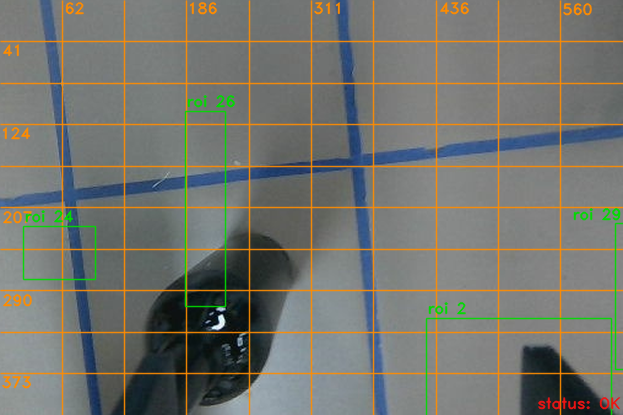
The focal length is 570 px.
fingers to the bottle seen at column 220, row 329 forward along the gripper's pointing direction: 0.132 m
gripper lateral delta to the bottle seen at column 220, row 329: left: 0.055 m
